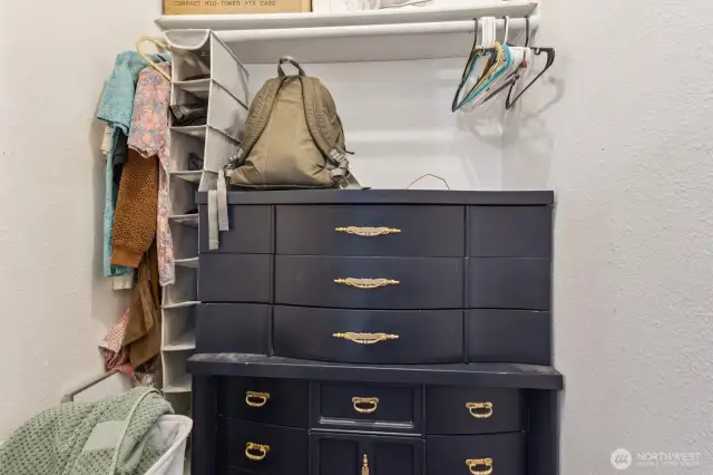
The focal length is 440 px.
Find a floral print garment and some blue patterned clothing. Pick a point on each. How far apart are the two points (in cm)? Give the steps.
Floral print garment: at (155, 145), depth ≈ 136.1 cm
Blue patterned clothing: at (119, 123), depth ≈ 132.9 cm
Gap in the image plane ≈ 11.0 cm
Depth gap = 136.1 − 132.9 = 3.2 cm
Distance = √(gap in the image plane² + depth gap²) = √(11.0² + 3.2²) = 11.5 cm
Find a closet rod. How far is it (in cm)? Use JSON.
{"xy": [371, 31], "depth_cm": 141.8}
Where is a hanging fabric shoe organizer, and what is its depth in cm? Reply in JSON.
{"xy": [195, 171], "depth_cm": 147.1}
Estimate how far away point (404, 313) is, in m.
1.220
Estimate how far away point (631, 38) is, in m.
0.923
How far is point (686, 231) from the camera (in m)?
0.799
